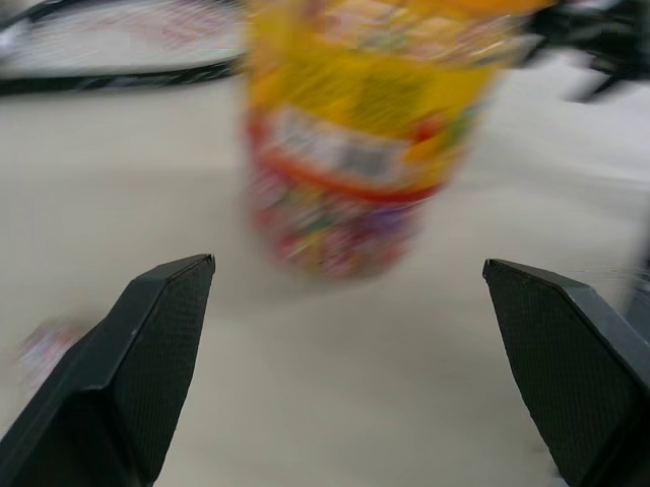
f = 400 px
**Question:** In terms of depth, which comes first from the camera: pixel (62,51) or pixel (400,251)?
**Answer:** pixel (400,251)

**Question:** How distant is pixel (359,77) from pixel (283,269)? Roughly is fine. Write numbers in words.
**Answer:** thirteen centimetres

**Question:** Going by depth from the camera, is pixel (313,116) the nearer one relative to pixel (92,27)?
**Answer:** yes

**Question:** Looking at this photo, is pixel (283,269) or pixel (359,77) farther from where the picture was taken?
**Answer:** pixel (283,269)

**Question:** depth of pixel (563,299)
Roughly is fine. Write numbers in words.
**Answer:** seven centimetres

